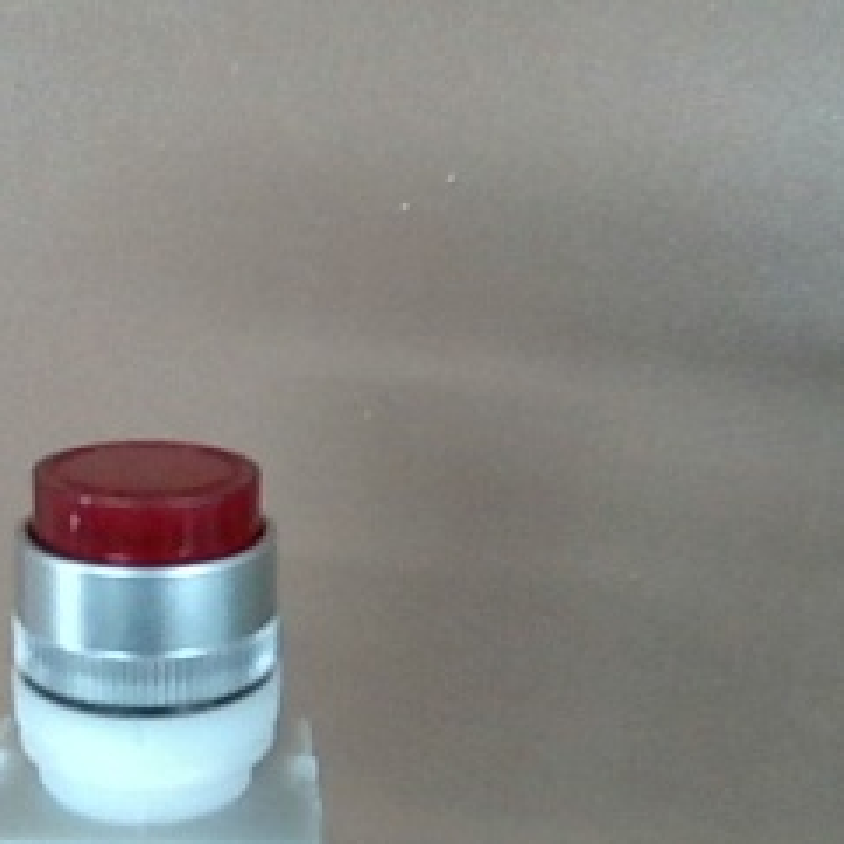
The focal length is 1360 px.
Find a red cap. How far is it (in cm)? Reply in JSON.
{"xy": [117, 502], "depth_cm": 13.1}
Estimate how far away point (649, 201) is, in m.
0.250
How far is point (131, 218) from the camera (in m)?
0.249
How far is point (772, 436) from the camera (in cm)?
26.1
